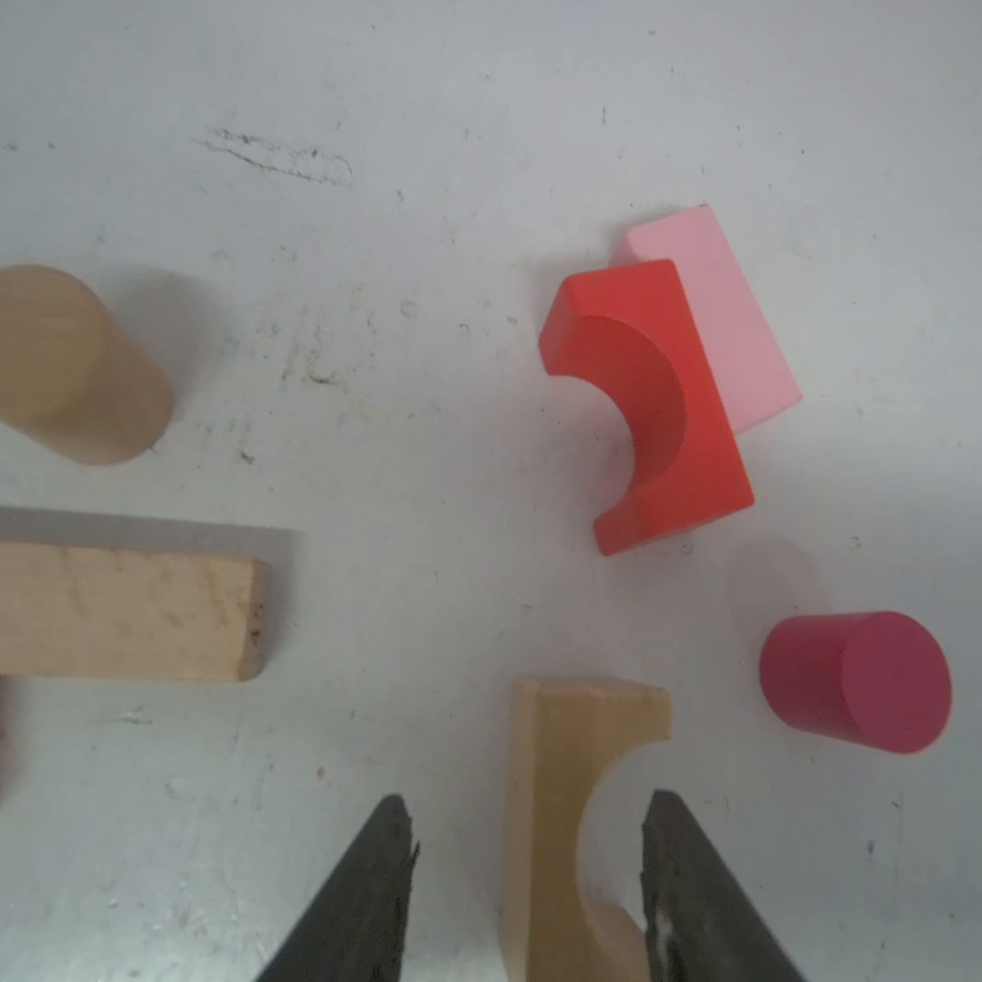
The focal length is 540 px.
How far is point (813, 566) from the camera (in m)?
0.157
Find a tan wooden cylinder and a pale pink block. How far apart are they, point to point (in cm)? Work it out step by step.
Tan wooden cylinder: at (47, 366), depth ≈ 10.3 cm
Pale pink block: at (718, 313), depth ≈ 15.2 cm
Gap in the image plane ≈ 14.8 cm
Depth gap = 15.2 - 10.3 = 4.9 cm
Distance = sqrt(gap in the image plane^2 + depth gap^2) = sqrt(14.8^2 + 4.9^2) = 15.6 cm
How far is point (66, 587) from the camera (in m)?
0.111
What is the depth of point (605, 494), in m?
0.150
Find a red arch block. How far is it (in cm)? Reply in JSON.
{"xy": [653, 407], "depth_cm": 14.0}
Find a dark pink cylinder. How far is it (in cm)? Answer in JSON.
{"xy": [853, 681], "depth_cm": 12.3}
